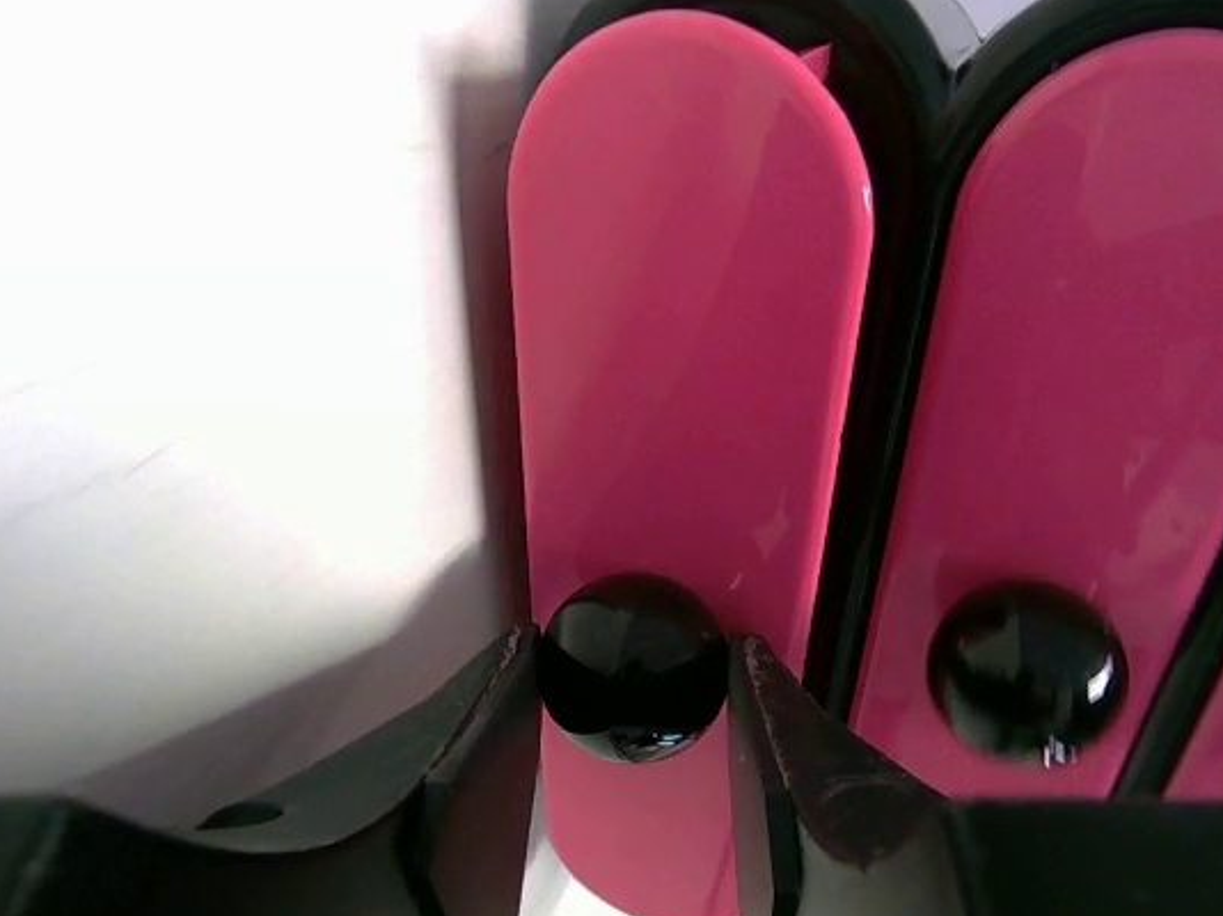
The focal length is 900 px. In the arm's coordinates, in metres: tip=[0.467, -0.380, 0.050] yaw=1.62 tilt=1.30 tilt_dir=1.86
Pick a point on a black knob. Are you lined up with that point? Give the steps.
Black knob: at (633, 653)
Going straight down, the gripper lands at: (632, 650)
Gap right in the image ≈ -0.009 m
Gap up in the image ≈ 0.008 m
Image right, in the arm's axes = (cos(yaw), sin(yaw)) = (cos(1.62), sin(1.62)) = (-0.049, 0.999)
Image up, in the arm's axes = (-sin(yaw), cos(yaw)) = (-0.999, -0.049)
Move = gap right × image right + gap up × image up = -0.009 × (-0.049, 0.999) + 0.008 × (-0.999, -0.049) = (-0.008, -0.009) m
Target = tip + move = (0.467, -0.380) + (-0.008, -0.009) = (0.459, -0.389) m
Distance to move = √((-0.008)² + (-0.009)²) = 0.012 m
Lined up (within 0.02 m)? 0.012 < 0.02, so yes
